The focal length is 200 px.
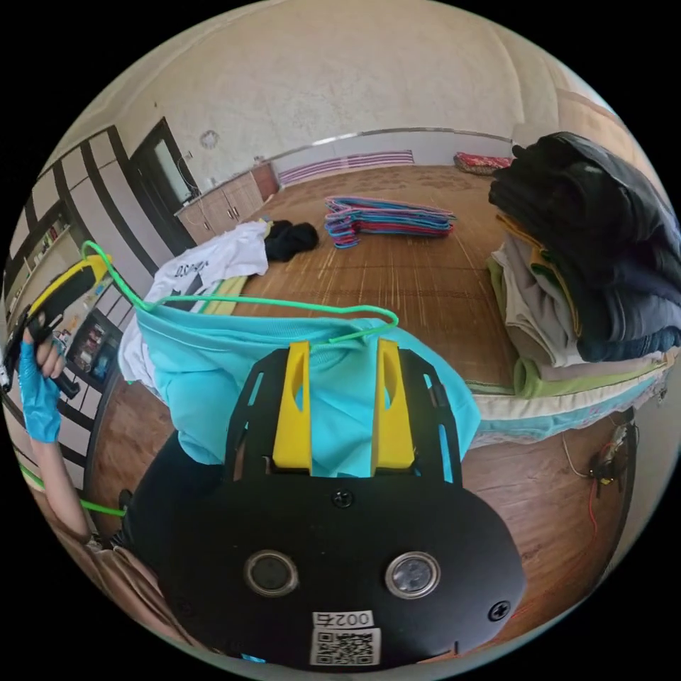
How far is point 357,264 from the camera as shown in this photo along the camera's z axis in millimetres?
516

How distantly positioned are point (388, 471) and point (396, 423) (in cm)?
1.8

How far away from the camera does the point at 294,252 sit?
2.027ft

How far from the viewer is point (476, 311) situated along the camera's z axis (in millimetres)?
349

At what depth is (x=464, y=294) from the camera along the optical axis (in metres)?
0.383

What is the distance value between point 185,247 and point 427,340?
151.41 inches

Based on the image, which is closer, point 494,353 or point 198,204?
point 494,353

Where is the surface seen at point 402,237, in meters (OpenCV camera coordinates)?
(0.192, -0.336, 0.570)

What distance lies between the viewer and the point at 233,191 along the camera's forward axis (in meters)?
1.544

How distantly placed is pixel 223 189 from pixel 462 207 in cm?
224.2

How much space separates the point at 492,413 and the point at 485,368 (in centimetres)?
7.6

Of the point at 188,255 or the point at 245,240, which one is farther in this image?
the point at 188,255

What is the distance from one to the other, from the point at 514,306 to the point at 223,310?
676 mm

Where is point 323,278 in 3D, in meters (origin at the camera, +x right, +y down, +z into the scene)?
(-0.051, -0.167, 0.504)

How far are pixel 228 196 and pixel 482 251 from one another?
237.4cm

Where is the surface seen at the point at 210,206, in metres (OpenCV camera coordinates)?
(-1.519, -1.553, 1.643)

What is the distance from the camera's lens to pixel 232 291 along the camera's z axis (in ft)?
1.743

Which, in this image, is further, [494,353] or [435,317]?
[435,317]

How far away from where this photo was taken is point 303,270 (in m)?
0.552

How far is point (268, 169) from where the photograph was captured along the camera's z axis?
1.617m

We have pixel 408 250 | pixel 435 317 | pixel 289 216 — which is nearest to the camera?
pixel 435 317

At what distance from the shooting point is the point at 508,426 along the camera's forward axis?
0.244 metres

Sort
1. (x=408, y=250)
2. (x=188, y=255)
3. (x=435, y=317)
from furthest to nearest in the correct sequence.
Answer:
1. (x=188, y=255)
2. (x=408, y=250)
3. (x=435, y=317)
